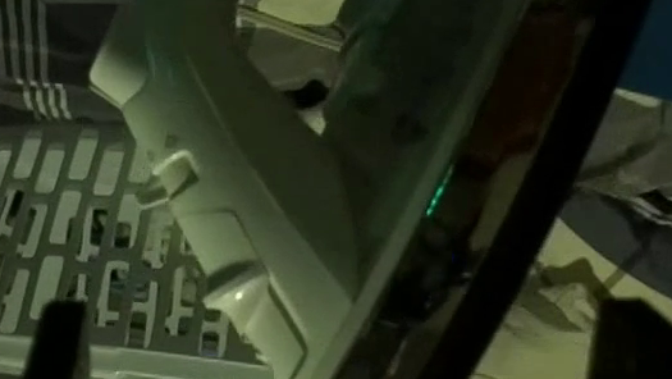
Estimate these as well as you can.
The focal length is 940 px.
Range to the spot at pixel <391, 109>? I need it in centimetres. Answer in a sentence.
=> Along the camera's viewing axis, the spot at pixel <391, 109> is 26.3 centimetres out.
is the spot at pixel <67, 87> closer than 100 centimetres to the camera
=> Yes.
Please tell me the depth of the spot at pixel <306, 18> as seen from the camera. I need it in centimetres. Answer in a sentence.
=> The spot at pixel <306, 18> lies at roughly 59.8 centimetres from the camera.
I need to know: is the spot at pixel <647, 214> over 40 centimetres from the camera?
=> Yes.
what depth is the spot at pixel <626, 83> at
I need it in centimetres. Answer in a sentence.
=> The estimated depth of the spot at pixel <626, 83> from the camera is 58.0 centimetres.
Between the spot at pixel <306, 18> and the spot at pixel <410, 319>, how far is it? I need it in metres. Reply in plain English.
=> Straight-line distance, the spot at pixel <410, 319> to the spot at pixel <306, 18>: 0.380 metres.
